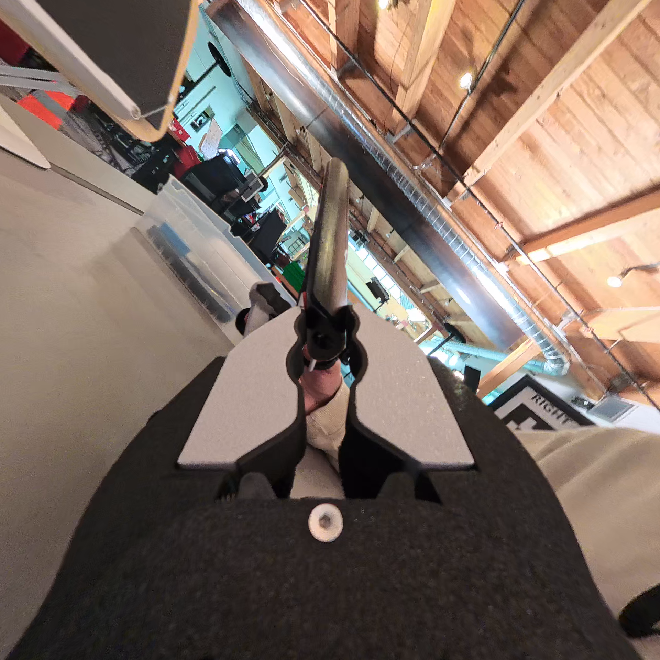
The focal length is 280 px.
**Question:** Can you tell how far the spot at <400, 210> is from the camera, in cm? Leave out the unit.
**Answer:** 425.1

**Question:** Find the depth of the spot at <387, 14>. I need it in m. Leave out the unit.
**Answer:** 3.128

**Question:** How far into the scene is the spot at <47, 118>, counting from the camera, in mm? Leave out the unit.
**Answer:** 1339

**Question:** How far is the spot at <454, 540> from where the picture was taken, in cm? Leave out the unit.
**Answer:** 4.7

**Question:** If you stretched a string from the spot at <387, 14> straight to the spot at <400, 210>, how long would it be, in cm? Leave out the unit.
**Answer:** 210.3

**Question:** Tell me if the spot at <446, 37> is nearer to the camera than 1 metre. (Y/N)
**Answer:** N

